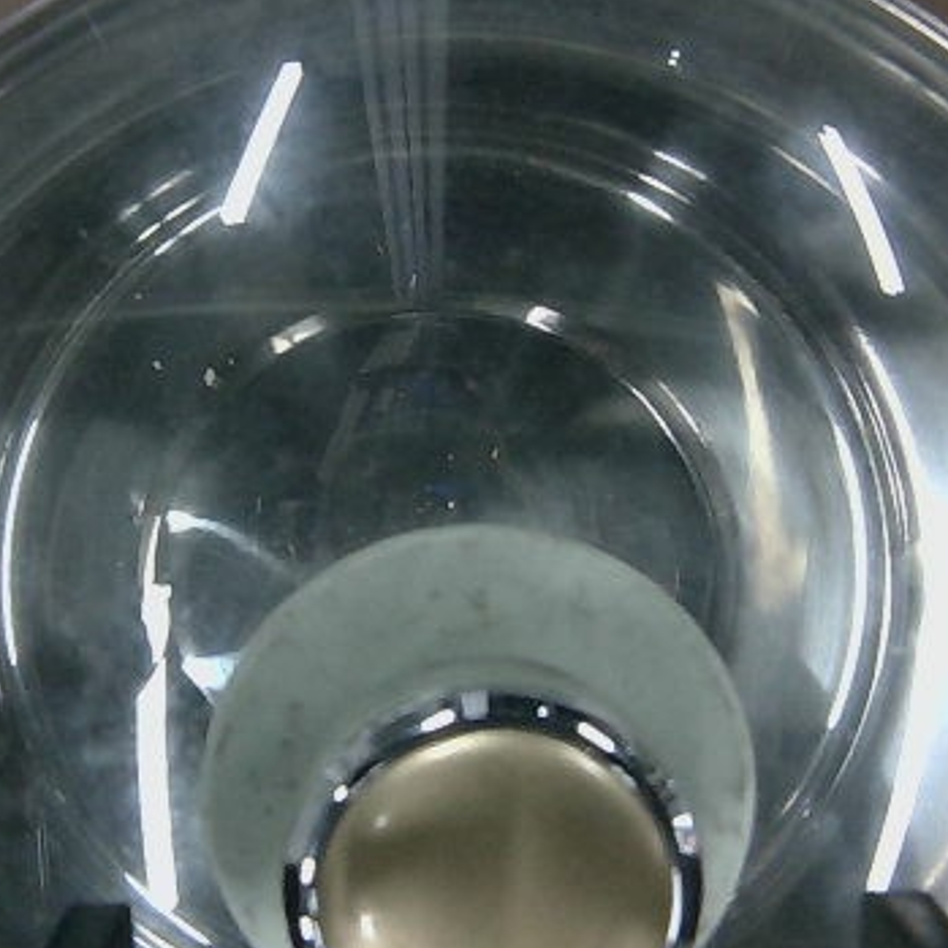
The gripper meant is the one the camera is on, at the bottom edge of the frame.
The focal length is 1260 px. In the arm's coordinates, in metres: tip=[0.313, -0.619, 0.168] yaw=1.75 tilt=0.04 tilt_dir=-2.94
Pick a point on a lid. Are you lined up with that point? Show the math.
Lid: at (563, 302)
Spot straight below the gripper: (489, 927)
Gap right in the image ~ 0.024 m
Gap up in the image ~ 0.086 m
Image right, in the arm's axes = (cos(yaw), sin(yaw)) = (cos(1.75), sin(1.75)) = (-0.178, 0.984)
Image up, in the arm's axes = (-sin(yaw), cos(yaw)) = (-0.984, -0.178)
Move = gap right * image right + gap up * image up = 0.024 * (-0.178, 0.984) + 0.086 * (-0.984, -0.178) = (-0.089, 0.008) m
Target = tip + move = (0.313, -0.619) + (-0.089, 0.008) = (0.224, -0.611) m
Distance to move = sqrt((-0.089)**2 + 0.008**2) = 0.089 m
Lined up (within 0.02 m)? 0.089 >= 0.02, so no
